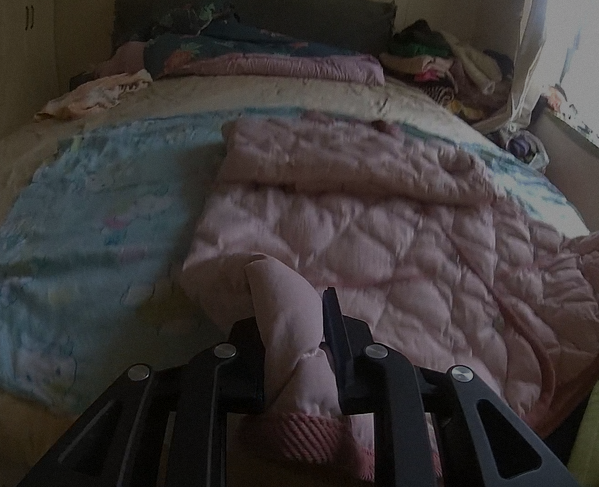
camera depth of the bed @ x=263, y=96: 82.6 cm
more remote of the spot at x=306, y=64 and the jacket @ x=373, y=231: the spot at x=306, y=64
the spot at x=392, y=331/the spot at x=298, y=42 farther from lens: the spot at x=298, y=42
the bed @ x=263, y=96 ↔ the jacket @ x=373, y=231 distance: 72.6 cm
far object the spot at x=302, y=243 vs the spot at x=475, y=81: the spot at x=475, y=81
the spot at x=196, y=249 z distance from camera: 25.2 cm
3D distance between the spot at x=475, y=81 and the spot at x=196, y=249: 201.6 cm
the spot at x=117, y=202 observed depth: 33.7 cm
